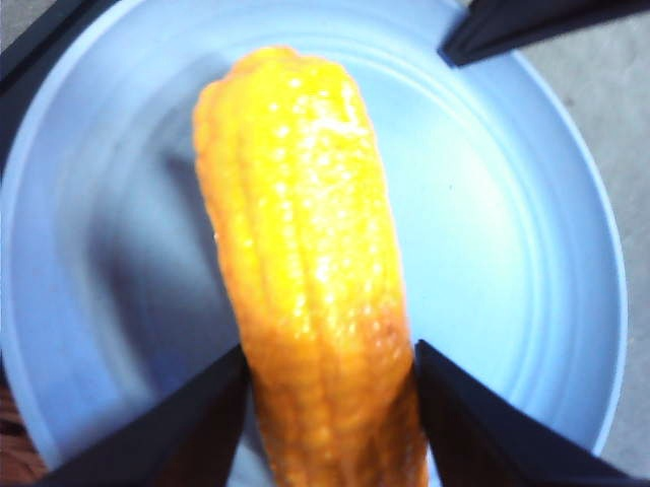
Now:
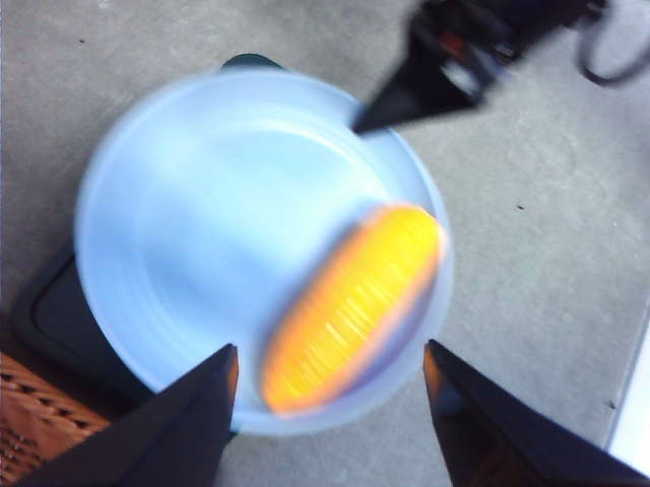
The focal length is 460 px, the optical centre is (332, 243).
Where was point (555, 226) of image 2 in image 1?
[612, 127]
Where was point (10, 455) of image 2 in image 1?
out of view
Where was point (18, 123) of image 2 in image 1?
out of view
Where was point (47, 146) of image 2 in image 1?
out of view
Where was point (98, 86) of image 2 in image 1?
out of view
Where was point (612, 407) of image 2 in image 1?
out of view
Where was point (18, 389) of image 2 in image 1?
out of view
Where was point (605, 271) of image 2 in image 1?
out of view
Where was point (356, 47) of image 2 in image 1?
out of view
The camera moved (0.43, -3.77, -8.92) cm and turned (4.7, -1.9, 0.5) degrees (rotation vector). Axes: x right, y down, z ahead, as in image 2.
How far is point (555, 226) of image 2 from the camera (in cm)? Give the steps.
Match in image 1: (612, 127)
Lens distortion: small
With the camera's turn undone = (612, 127) rotated by (-4.7, 1.9, -0.5) degrees = (627, 162)
Disparity in x = 627 - 555 = 72 px
Pixels from centre = 627 - 332 = 295 px
Depth = (focal length × move right - pixels from centre × move ahead) / disparity = (460 × 0.43 - 295 × (-8.92)) / 72 = (197.8 - (-2631.4)) / 72 = 2829.2 / 72 = 39.3 cm
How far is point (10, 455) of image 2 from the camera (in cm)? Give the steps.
Match in image 1: out of view, so can't triangulate
Depth ≈ 26.4 cm
